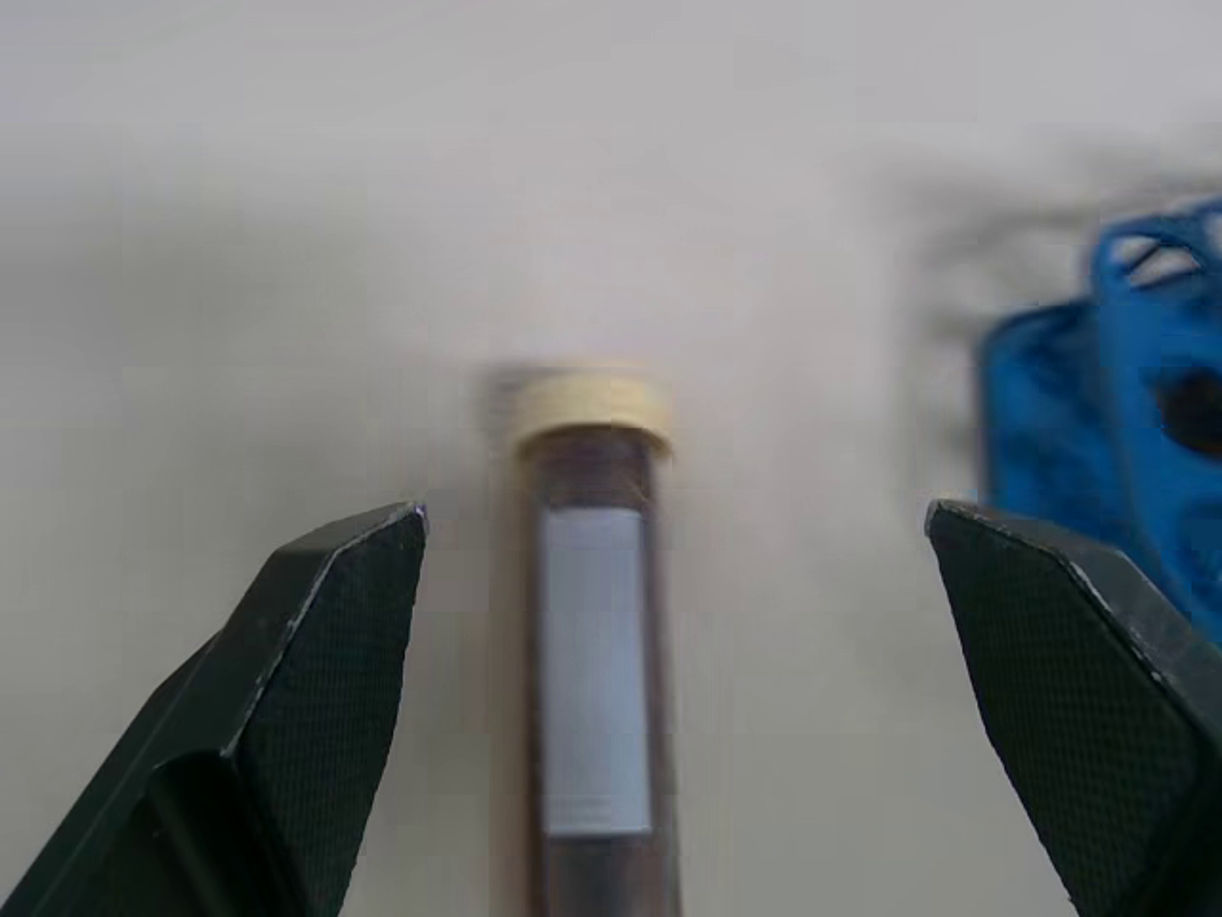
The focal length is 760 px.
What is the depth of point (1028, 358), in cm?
19.6
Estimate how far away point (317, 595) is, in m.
0.069
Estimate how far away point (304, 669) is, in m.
0.066
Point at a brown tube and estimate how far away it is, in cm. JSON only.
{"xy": [600, 696], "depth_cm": 14.0}
